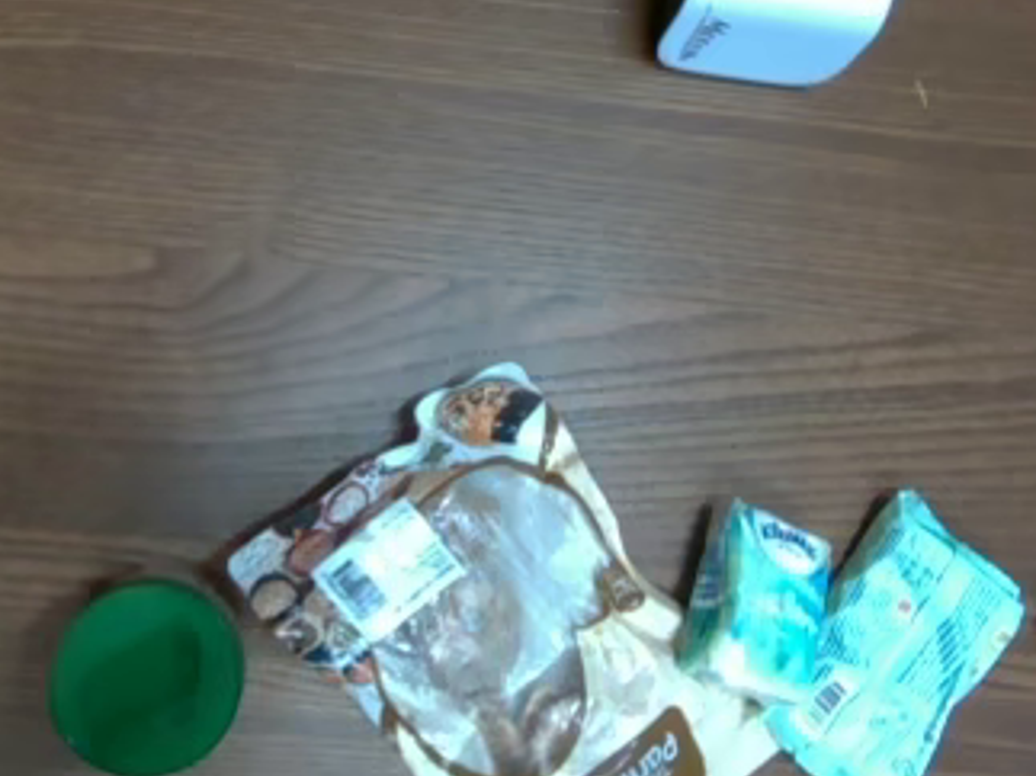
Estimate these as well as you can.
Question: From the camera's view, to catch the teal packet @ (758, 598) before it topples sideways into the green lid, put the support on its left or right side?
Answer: Left

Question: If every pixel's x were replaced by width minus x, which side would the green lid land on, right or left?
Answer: Right

